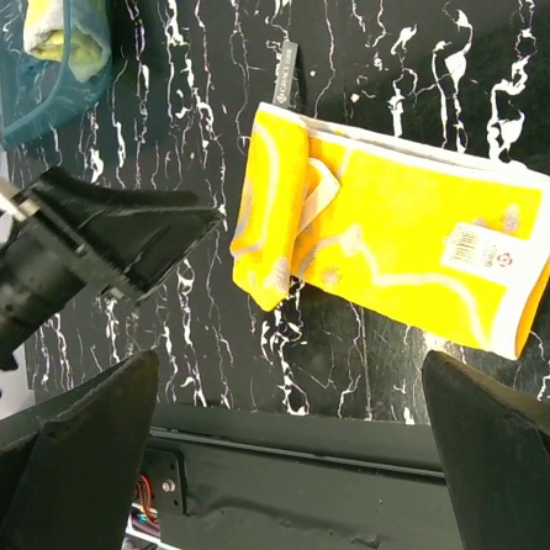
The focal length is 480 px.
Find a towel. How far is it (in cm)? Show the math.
Location: (439, 239)
Opposite edges: (242, 201), (549, 276)
Size in pixels = sqrt((549 - 242)**2 + (276 - 201)**2) = 316 px
Real size ~ 22.8 cm
Depth = focal length * real size / size in pixels = 480 * 22.8 / 316 = 34.6 cm
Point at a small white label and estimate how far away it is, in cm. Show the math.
Location: (480, 252)
Opposite edges: (446, 240), (524, 266)
Size in pixels = sqrt((524 - 446)**2 + (266 - 240)**2) = 82 px
Real size ~ 5.2 cm
Depth = focal length * real size / size in pixels = 480 * 5.2 / 82 = 30.4 cm
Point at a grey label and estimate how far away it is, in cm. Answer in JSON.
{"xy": [283, 91], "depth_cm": 41.8}
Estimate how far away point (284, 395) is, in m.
0.438
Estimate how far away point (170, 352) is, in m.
0.527
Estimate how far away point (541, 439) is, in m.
0.081
